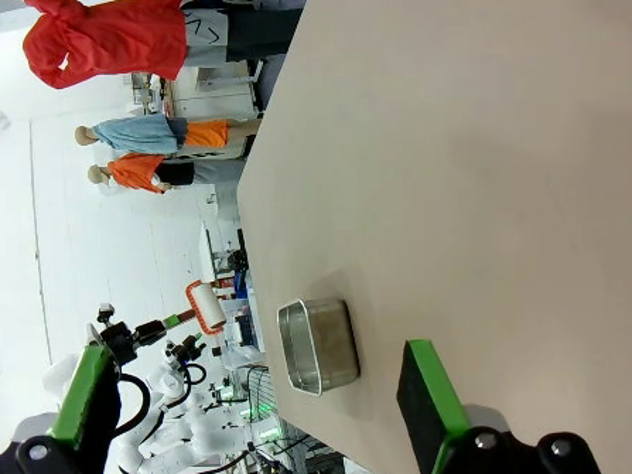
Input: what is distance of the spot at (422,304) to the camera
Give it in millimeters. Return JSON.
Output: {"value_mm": 455}
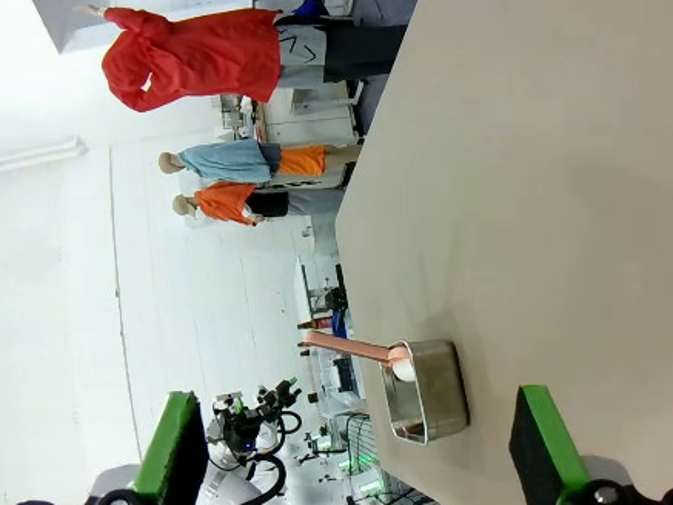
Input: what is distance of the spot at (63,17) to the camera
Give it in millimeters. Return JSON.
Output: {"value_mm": 4028}
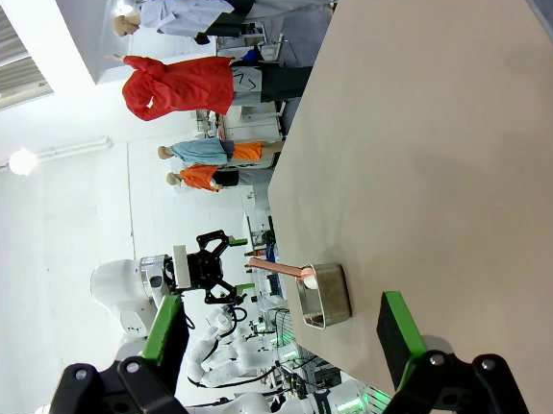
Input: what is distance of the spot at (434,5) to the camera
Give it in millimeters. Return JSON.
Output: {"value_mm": 265}
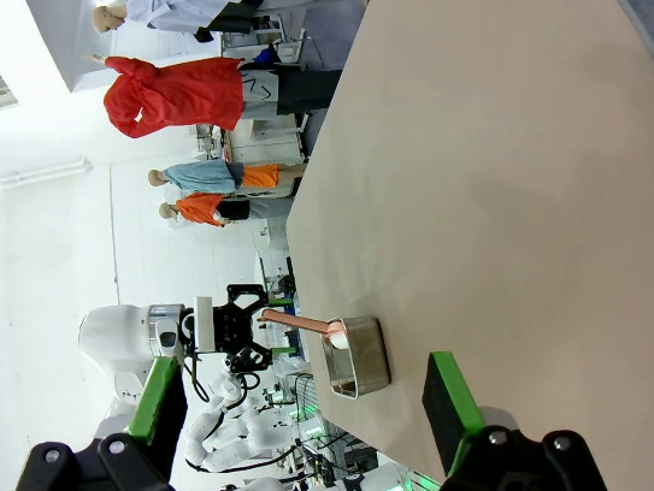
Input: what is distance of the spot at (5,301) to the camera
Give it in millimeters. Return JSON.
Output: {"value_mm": 4281}
